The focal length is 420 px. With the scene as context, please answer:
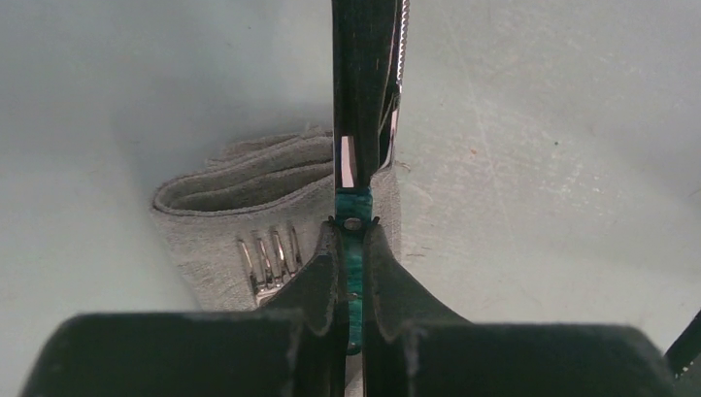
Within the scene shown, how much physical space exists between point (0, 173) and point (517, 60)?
0.210 m

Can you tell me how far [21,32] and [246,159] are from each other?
83mm

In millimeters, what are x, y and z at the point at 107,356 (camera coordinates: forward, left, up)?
(32, 18, -12)

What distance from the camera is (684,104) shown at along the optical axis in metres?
0.207

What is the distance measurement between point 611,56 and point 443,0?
8.8 cm

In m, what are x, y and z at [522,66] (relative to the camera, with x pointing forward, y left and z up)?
(0.179, -0.075, 0.058)

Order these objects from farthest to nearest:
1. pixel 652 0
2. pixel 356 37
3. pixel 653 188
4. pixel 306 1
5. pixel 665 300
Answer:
pixel 665 300
pixel 653 188
pixel 652 0
pixel 306 1
pixel 356 37

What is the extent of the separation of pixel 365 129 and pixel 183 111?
0.271 ft

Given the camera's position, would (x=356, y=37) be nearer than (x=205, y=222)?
Yes

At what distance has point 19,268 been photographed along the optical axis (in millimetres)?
174

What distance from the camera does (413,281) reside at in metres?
0.095

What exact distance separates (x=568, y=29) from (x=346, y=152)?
12.7 centimetres

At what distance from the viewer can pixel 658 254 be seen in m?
0.254

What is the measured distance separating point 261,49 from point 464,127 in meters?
0.093

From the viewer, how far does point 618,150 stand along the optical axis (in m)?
0.211

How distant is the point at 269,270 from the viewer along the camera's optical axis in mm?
170

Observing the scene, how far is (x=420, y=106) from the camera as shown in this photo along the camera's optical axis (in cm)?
17.8

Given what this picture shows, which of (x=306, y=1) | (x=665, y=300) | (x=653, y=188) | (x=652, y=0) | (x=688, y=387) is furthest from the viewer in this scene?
(x=688, y=387)

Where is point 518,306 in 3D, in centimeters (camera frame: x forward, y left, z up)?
(24.7, -10.0, -6.4)

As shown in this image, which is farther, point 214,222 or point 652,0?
point 652,0

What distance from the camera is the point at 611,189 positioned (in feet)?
0.728

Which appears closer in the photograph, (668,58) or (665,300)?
(668,58)

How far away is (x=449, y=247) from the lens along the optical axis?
215mm
